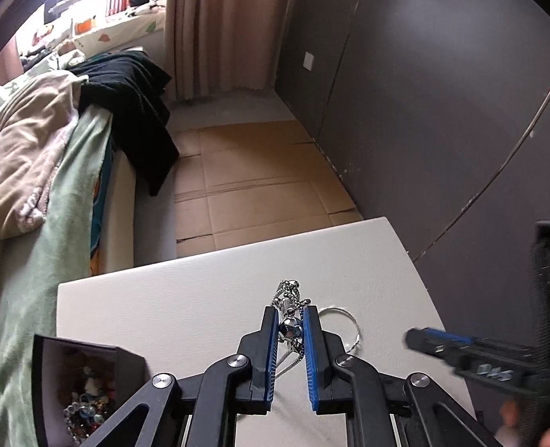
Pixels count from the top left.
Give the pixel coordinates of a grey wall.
(x=446, y=113)

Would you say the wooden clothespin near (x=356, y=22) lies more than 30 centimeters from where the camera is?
not in the image

